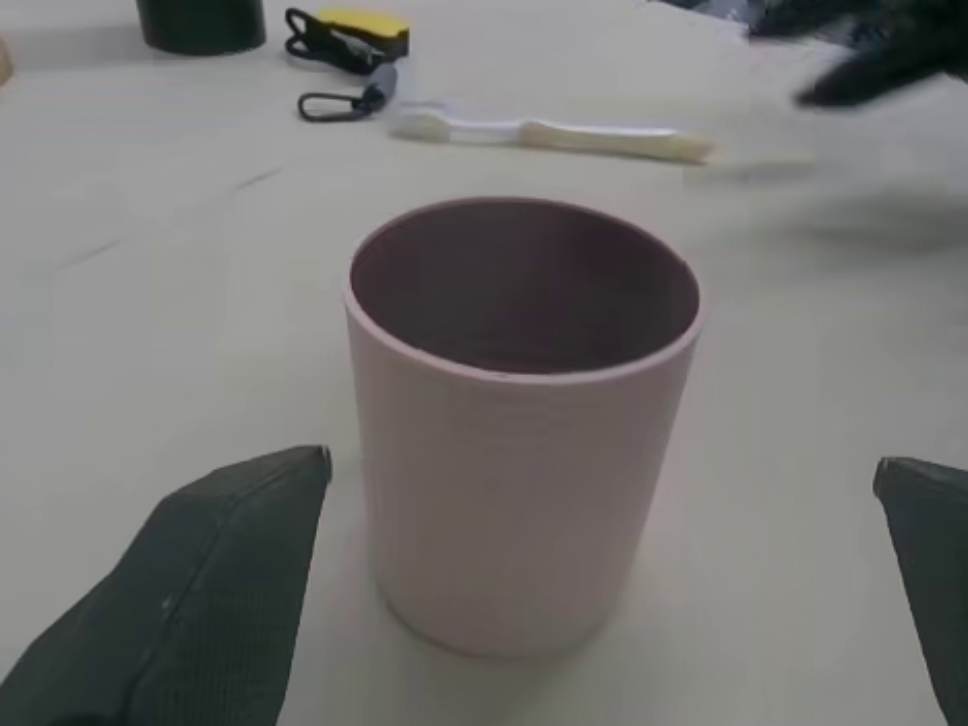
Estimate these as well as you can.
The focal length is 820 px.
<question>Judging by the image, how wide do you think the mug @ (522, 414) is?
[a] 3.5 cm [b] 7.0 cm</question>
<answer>[b] 7.0 cm</answer>
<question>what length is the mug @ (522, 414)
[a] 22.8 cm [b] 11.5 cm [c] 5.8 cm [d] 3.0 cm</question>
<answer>[b] 11.5 cm</answer>
